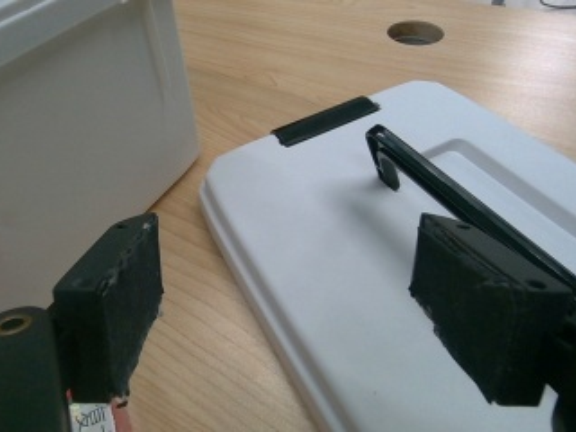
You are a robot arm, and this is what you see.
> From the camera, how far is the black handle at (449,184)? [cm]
15.1 centimetres
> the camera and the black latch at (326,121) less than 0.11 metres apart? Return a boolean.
false
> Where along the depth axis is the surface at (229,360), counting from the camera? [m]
0.176 metres
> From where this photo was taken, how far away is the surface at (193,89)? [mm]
323 millimetres
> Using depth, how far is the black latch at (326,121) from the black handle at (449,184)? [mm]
108 millimetres
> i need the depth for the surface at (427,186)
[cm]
15.8 centimetres
